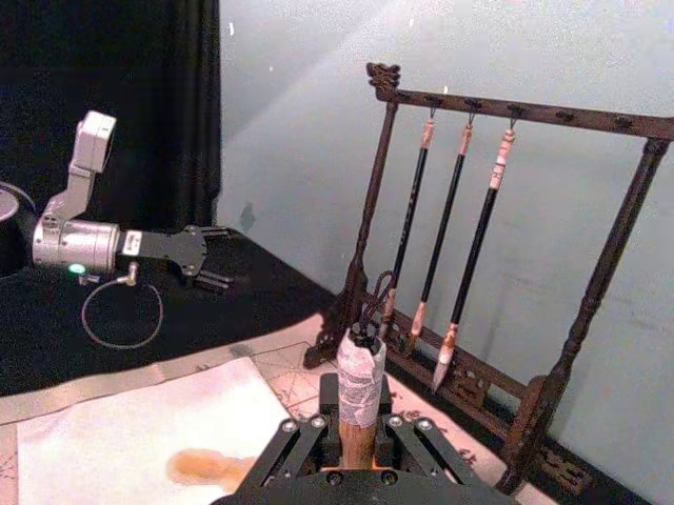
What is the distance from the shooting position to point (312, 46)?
736 mm

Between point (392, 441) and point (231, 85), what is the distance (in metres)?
1.00

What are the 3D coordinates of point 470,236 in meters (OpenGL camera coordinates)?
(0.176, 0.022, -0.539)

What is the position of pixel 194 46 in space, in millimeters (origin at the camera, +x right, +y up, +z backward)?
(-327, 481, -959)

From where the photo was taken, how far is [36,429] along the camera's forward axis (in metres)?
0.38

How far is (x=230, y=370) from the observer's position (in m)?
0.49

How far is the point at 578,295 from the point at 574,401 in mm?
122

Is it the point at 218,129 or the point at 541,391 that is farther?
the point at 218,129

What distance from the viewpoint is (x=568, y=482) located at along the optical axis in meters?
0.41

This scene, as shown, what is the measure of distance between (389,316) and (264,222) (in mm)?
527

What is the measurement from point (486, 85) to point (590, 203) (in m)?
0.19

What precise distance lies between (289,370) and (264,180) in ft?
1.66

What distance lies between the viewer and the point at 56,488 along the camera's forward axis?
327 mm

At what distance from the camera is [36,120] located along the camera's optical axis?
2.770ft

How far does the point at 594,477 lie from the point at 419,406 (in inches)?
7.45

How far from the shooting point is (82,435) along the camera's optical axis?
1.237 ft

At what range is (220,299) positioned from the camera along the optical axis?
0.68m

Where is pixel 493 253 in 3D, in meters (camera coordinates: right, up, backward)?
(0.198, 0.000, -0.517)

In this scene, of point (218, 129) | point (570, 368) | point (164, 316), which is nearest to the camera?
point (570, 368)

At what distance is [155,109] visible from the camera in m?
0.97

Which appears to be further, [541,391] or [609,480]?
[609,480]

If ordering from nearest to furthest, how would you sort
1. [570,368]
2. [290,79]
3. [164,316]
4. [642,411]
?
[570,368] < [642,411] < [164,316] < [290,79]

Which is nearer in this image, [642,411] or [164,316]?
[642,411]
